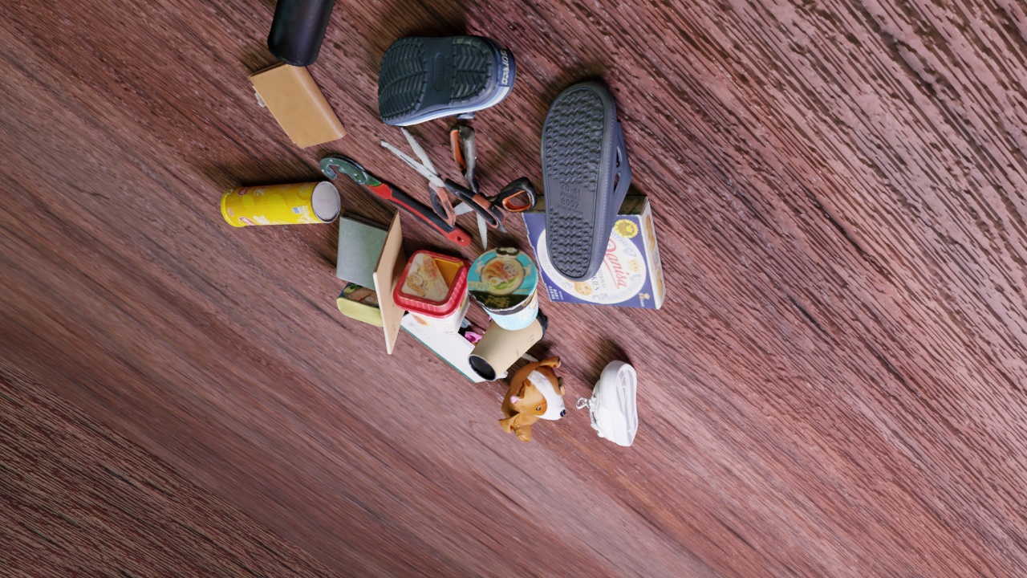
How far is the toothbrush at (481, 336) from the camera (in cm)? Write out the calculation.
Edge pixels: (466, 332), (543, 335)
True size parallel to the image plane ≈ 14.3 cm
Apparent size = √((543 − 466)² + (335 − 332)²) = 77 px
Focal length ≈ 740 px
Distance = focal length × true size ÷ apparent size = 740 × 14.3 ÷ 77 = 137.4 cm
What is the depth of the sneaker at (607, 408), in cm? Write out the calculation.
Edge pixels: (616, 360), (617, 444)
True size parallel to the image plane ≈ 15.1 cm
Apparent size = √((617 − 616)² + (444 − 360)²) = 84 px
Distance = focal length × true size ÷ apparent size = 740 × 15.1 ÷ 84 = 133.0 cm
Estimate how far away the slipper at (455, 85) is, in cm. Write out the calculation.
Edge pixels: (377, 82), (515, 78)
True size parallel to the image plane ≈ 17.4 cm
Apparent size = √((515 − 377)² + (82 − 78)²) = 138 px
Distance = focal length × true size ÷ apparent size = 740 × 17.4 ÷ 138 = 93.3 cm
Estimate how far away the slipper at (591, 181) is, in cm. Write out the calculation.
Edge pixels: (578, 82), (588, 280)
True size parallel to the image plane ≈ 26.1 cm
Apparent size = √((588 − 578)² + (280 − 82)²) = 198 px
Distance = focal length × true size ÷ apparent size = 740 × 26.1 ÷ 198 = 97.5 cm
